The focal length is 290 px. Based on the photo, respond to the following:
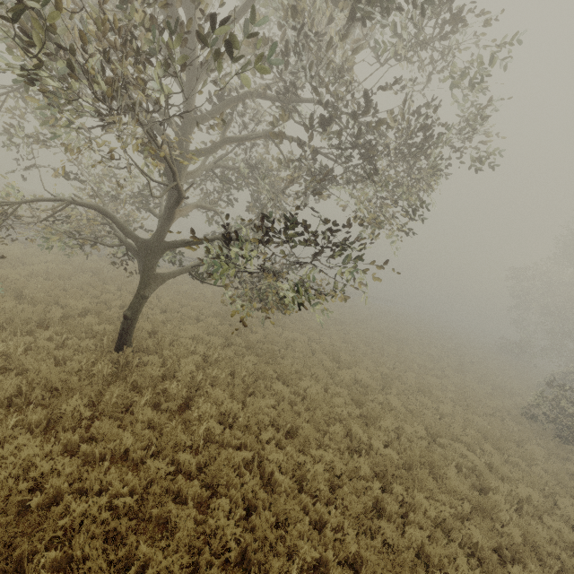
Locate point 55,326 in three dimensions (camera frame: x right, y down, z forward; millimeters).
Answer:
(-7611, 1310, 9422)

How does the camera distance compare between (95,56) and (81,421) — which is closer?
(95,56)

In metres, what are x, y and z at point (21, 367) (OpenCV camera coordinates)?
(-6.32, 1.91, 6.82)

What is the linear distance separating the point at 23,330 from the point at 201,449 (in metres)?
6.55

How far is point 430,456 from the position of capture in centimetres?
900

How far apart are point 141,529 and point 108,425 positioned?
2.13 m

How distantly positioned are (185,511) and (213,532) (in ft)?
2.22

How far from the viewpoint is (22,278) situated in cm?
1120

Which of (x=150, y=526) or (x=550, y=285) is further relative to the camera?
(x=550, y=285)

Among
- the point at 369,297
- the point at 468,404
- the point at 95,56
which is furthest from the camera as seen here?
the point at 369,297

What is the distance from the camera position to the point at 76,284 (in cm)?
1288

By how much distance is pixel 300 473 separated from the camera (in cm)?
676

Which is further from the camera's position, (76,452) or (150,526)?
(76,452)

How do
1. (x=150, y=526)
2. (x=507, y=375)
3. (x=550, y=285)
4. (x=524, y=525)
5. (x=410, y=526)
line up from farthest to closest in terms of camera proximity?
(x=550, y=285), (x=507, y=375), (x=524, y=525), (x=410, y=526), (x=150, y=526)

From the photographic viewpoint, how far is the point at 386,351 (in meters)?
19.7

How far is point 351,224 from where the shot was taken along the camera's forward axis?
6039 mm

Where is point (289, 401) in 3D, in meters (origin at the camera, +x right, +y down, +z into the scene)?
(0.08, 3.83, 9.62)

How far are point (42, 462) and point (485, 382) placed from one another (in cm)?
2400

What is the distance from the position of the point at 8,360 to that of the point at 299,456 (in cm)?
753

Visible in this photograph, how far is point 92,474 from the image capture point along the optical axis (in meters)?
4.72

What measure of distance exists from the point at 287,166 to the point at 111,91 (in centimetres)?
451
